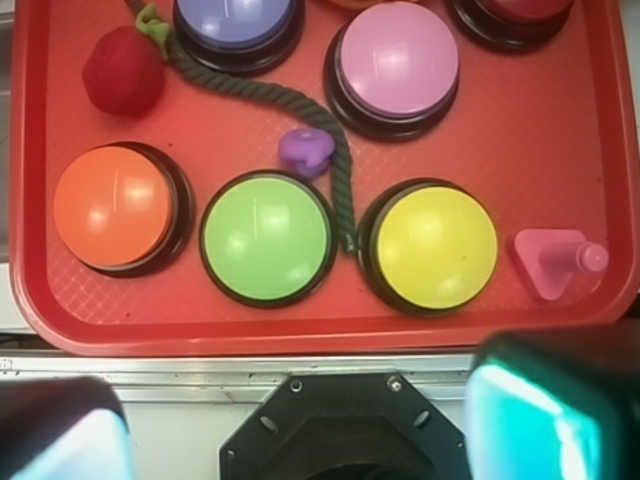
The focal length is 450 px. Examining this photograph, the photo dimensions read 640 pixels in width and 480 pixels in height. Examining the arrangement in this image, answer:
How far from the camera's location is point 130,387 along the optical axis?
0.263m

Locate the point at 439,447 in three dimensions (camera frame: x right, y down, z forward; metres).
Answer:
(0.066, 0.114, 0.247)

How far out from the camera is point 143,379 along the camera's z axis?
265 millimetres

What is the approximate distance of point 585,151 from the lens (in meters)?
0.297

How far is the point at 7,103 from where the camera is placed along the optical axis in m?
0.286

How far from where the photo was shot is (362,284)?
0.912ft

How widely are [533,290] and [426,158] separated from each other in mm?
105

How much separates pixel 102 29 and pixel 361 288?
0.786 feet

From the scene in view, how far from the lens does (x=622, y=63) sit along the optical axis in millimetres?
293

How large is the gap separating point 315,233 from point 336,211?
0.030 meters

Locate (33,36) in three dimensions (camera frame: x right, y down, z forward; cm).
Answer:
(-18.6, -13.3, 27.6)

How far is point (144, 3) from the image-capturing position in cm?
29.1

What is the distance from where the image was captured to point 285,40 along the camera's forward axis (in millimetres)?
272

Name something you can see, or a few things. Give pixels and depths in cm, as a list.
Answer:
- red ball [124,73]: 24.9 cm

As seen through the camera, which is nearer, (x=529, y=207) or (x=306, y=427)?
(x=306, y=427)

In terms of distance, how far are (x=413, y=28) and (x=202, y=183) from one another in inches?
6.11
